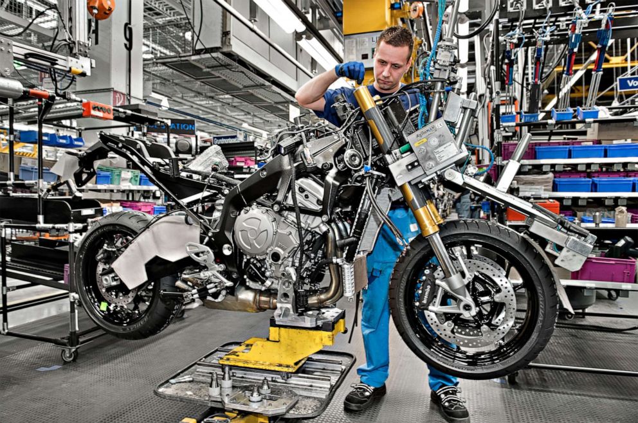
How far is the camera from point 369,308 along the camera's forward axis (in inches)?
94.6

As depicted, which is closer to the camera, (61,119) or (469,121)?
(469,121)

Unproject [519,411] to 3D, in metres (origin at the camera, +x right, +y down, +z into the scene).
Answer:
(1.06, 1.05, 2.31)

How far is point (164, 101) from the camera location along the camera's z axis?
31.0 feet

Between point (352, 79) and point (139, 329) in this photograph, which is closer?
point (352, 79)

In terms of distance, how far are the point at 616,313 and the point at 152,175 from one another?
4.13m

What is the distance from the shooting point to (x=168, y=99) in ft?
46.0

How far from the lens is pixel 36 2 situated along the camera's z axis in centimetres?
760

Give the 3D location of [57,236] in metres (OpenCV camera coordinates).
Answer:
(-2.29, 0.22, 3.85)

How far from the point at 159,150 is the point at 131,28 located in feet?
14.9

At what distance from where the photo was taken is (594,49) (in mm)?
8703

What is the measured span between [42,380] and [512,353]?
2680mm

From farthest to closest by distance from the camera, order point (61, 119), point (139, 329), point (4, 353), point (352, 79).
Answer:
point (61, 119)
point (4, 353)
point (139, 329)
point (352, 79)

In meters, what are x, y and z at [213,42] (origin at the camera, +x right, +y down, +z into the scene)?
(-1.56, -2.52, 6.53)

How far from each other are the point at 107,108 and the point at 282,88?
5.88 metres

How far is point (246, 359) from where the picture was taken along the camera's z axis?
2049 mm

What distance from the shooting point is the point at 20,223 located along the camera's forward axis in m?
3.49

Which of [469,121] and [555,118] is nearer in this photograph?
[469,121]

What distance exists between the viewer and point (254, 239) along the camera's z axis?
1916 mm

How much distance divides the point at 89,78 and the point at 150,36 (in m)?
3.97

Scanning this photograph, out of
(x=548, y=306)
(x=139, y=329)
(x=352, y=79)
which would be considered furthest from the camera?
(x=139, y=329)

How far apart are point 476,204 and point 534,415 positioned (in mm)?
3606

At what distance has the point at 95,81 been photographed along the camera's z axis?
19.0 ft
